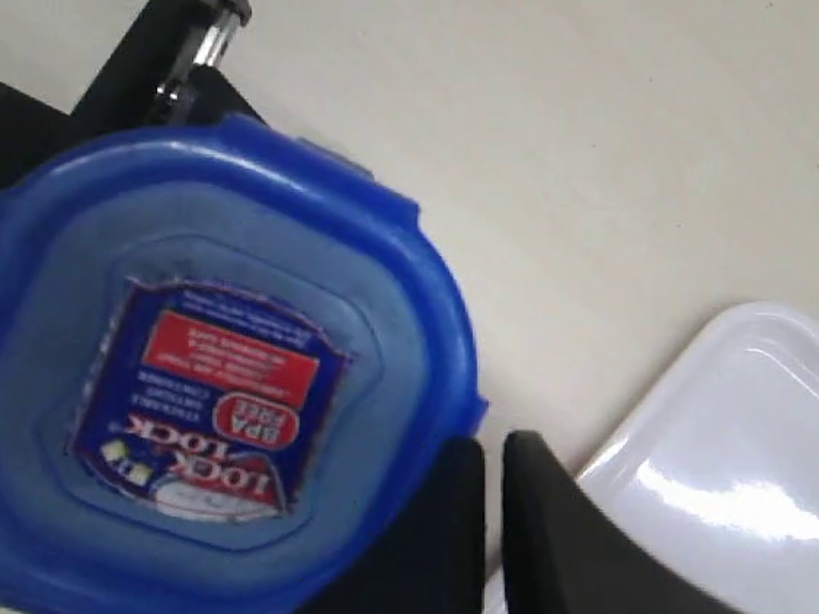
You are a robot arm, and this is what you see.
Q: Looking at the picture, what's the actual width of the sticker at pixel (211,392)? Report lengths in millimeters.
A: Roughly 39 millimeters
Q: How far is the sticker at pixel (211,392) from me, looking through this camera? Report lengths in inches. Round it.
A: Roughly 5 inches
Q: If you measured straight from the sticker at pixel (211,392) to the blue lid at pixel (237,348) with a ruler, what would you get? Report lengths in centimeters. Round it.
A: Roughly 1 centimeter
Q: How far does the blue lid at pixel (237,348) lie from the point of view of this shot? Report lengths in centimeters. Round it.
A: Roughly 13 centimeters
